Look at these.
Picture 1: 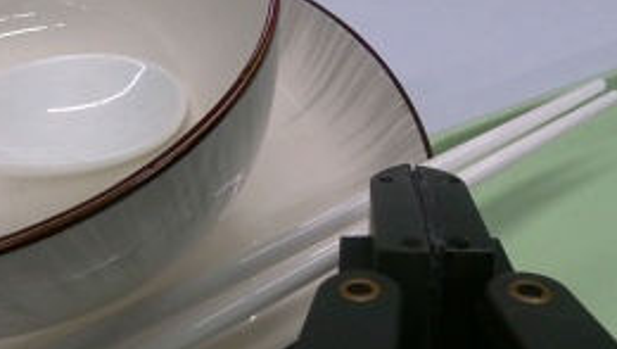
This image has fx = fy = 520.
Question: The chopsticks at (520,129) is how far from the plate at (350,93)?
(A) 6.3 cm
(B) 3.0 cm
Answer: A

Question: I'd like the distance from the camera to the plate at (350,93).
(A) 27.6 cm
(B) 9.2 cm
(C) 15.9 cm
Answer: C

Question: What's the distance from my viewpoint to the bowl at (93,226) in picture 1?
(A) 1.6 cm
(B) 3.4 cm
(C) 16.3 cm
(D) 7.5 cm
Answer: D

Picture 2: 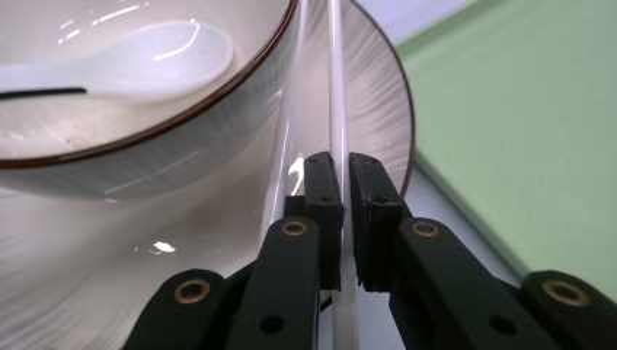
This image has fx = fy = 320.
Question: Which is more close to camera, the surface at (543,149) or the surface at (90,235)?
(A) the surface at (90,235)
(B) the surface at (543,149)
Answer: A

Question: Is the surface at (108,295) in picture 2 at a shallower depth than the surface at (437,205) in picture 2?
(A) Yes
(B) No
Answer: A

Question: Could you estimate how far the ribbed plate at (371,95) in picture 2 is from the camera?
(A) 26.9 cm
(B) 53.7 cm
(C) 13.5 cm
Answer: C

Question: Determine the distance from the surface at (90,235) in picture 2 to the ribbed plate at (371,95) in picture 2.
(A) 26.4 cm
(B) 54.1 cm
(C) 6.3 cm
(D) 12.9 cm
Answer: D

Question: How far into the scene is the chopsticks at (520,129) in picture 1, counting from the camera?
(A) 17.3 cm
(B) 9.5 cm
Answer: A

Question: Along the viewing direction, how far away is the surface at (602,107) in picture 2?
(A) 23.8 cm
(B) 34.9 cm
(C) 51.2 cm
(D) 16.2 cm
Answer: D

